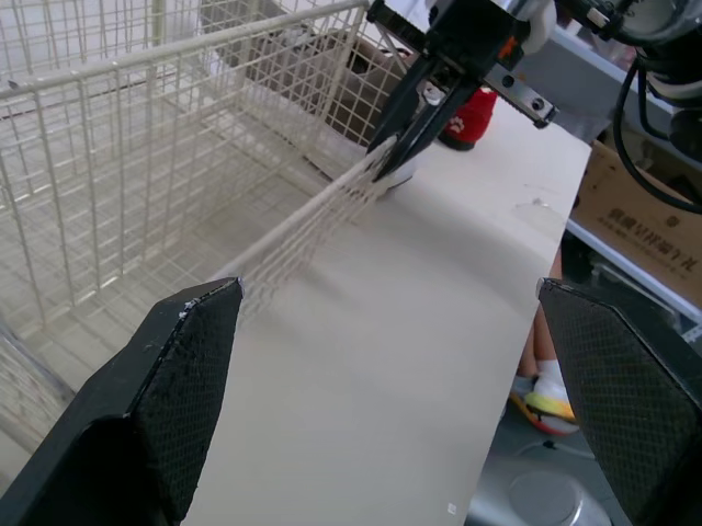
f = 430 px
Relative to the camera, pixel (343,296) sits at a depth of 29.6cm.
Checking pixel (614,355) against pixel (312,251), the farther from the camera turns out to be pixel (312,251).
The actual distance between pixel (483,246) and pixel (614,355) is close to 33.2cm.
